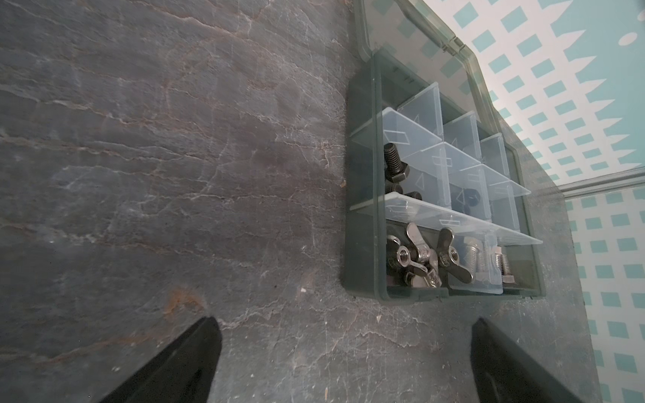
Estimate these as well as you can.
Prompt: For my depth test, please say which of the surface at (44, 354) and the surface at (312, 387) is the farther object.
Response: the surface at (312, 387)

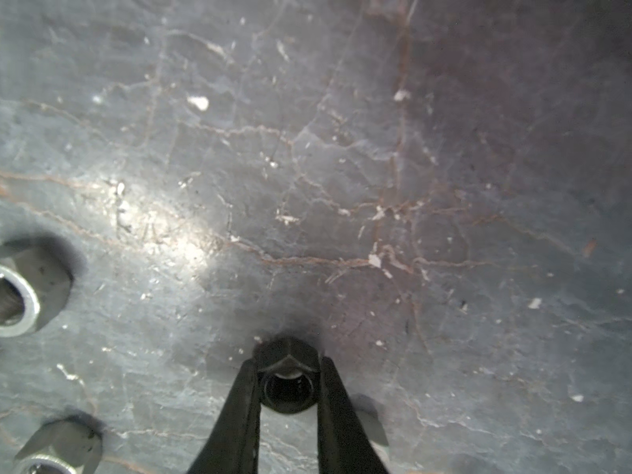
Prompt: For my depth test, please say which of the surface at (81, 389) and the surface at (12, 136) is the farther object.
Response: the surface at (81, 389)

